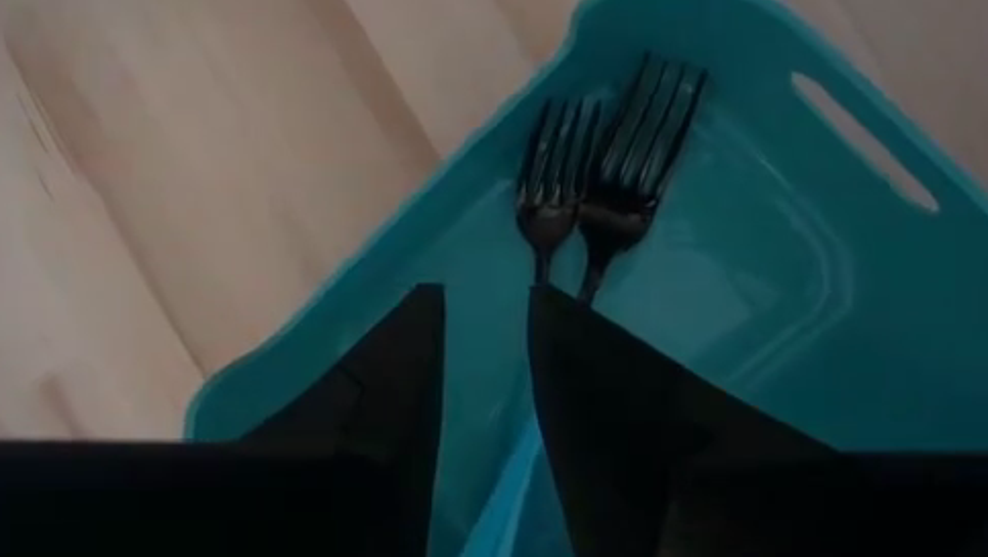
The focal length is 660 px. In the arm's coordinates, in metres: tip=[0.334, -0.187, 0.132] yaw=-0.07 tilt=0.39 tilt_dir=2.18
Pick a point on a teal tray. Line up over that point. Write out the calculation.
Teal tray: pixel (841, 304)
Going straight down, the gripper lands at: (557, 246)
Error right in the image: about 0.092 m
Error up in the image: about -0.018 m
Image right, in the arm's axes = (cos(yaw), sin(yaw)) = (cos(-0.07), sin(-0.07)) = (0.998, -0.070)
Image up, in the arm's axes = (-sin(yaw), cos(yaw)) = (0.070, 0.998)
Move = error right * image right + error up * image up = 0.092 * (0.998, -0.070) + (-0.018) * (0.070, 0.998) = (0.091, -0.024) m
Goal = tip + move = (0.334, -0.187) + (0.091, -0.024) = (0.425, -0.211) m
Length of the move = sqrt(0.091^2 + (-0.024)^2) = 0.094 m
Lined up to begin with (within 0.02 m)? 0.094 >= 0.02, so no
